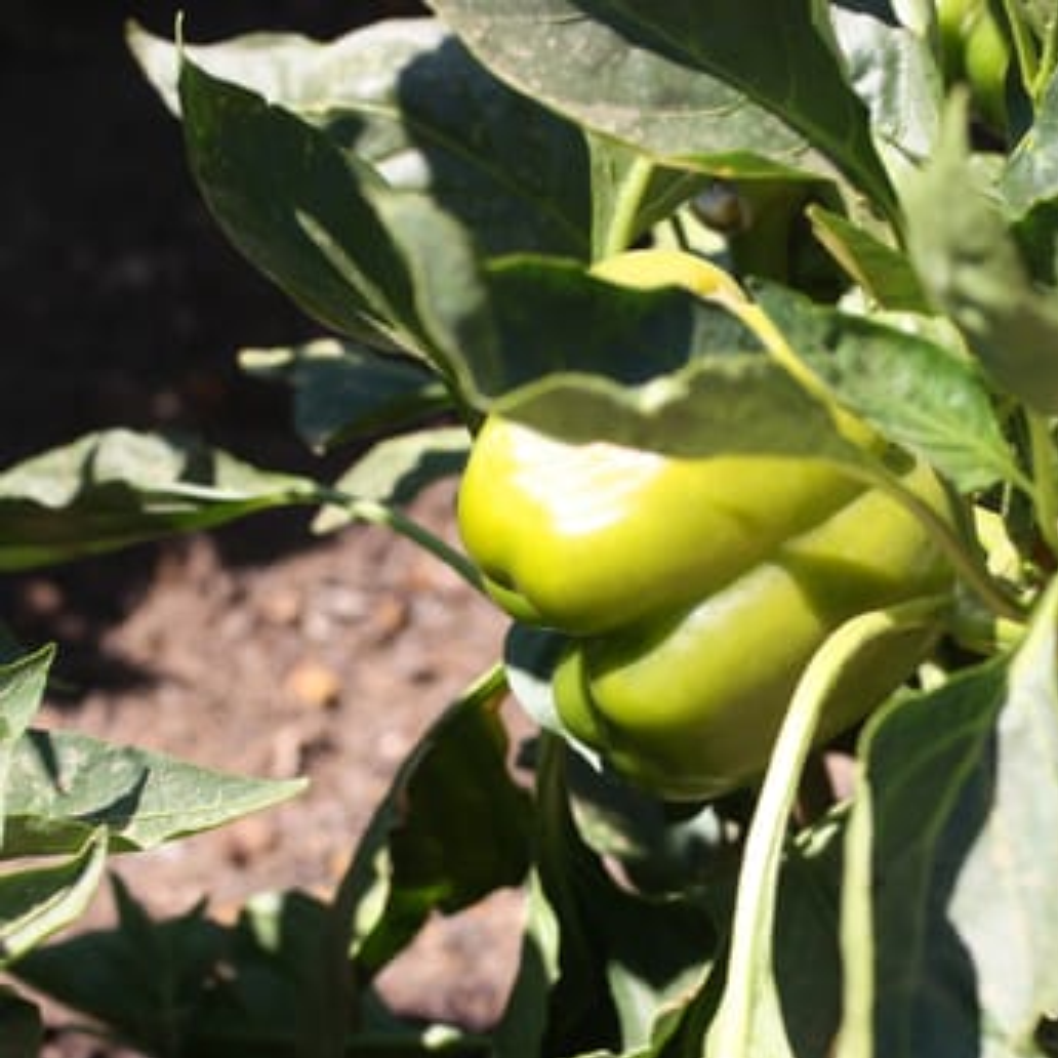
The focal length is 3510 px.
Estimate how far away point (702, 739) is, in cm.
60.4
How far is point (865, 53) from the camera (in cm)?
64.0
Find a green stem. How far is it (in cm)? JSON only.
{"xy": [401, 530], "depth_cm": 70.8}
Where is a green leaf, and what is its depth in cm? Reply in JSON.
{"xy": [413, 124], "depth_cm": 70.2}
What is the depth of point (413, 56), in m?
0.709
